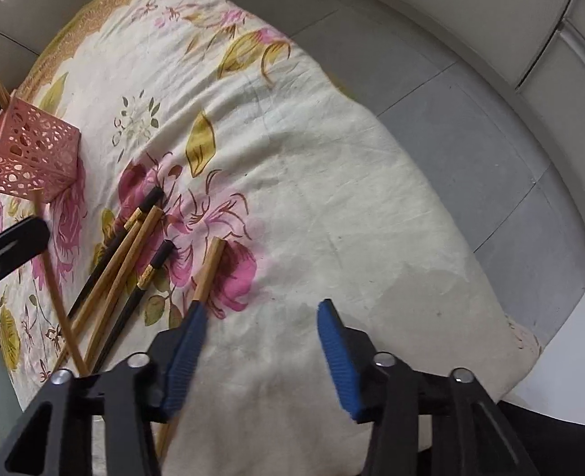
**Say the depth of the spot at pixel (x=277, y=34).**
around 0.178 m

**Say the depth of the spot at pixel (x=146, y=216).**
around 0.181 m

**Say the depth of the spot at pixel (x=422, y=57).**
around 0.458 m

**Say the depth of the spot at pixel (x=112, y=105).**
around 0.211 m

